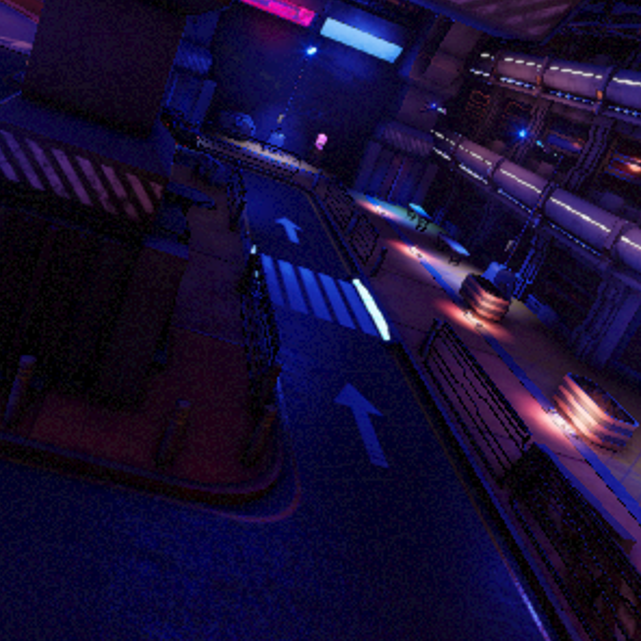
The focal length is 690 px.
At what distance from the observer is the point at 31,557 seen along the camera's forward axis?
8015mm

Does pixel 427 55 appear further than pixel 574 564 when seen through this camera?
Yes

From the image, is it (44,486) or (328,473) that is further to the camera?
(328,473)

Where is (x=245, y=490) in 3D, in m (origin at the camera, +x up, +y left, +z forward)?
(-2.47, 1.16, 10.50)

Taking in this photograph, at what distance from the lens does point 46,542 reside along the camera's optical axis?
8.30m

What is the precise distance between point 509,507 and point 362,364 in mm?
4925

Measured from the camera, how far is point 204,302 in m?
16.0

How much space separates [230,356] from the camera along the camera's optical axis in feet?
46.3

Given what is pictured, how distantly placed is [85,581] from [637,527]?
11.3 m

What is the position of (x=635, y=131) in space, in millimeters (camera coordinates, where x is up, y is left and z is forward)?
(6874, -11079, 25403)

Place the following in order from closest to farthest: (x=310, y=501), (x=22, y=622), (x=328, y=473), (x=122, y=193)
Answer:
(x=22, y=622), (x=122, y=193), (x=310, y=501), (x=328, y=473)

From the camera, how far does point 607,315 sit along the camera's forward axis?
78.2ft

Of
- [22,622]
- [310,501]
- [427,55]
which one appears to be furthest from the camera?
[427,55]

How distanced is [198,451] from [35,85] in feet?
19.9

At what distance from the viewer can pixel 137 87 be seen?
983cm

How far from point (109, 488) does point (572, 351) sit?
1910cm

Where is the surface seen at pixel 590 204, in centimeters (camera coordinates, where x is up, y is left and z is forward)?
(420, -932, 2515)

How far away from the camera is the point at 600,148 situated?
2662cm

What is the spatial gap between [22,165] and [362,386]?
8990mm

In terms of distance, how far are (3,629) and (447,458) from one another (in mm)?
9394

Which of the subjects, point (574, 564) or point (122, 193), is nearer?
point (122, 193)

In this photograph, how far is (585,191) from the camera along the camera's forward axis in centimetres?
2700

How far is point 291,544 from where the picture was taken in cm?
1020
